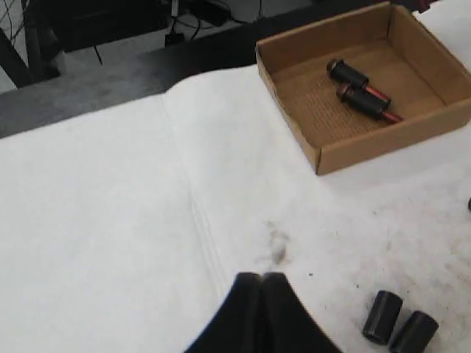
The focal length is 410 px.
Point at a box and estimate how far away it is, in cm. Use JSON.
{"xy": [378, 139], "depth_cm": 35.0}
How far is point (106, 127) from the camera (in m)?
0.42
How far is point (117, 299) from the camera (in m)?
0.32
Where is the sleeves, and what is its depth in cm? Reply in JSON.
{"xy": [414, 338], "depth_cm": 27.7}
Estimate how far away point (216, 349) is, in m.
0.08
